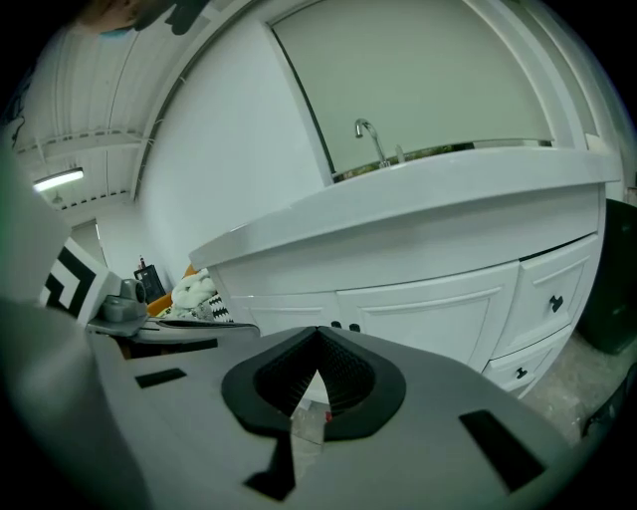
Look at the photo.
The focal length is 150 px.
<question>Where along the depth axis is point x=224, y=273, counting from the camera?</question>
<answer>33.1 cm</answer>
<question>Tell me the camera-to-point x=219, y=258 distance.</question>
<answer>26.0 cm</answer>
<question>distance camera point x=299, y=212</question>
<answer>17.2 cm</answer>
